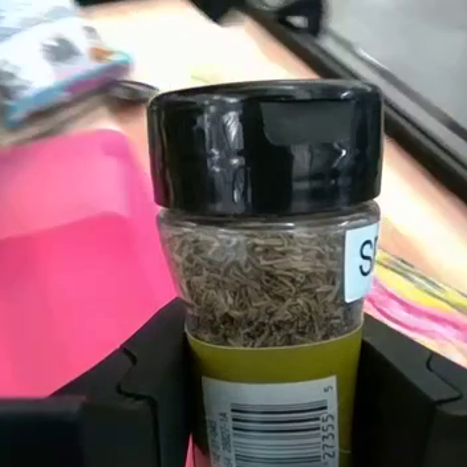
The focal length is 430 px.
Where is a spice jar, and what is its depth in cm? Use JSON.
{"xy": [266, 146], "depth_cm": 6.5}
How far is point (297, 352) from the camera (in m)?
0.070
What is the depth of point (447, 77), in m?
2.277
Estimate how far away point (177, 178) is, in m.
0.071
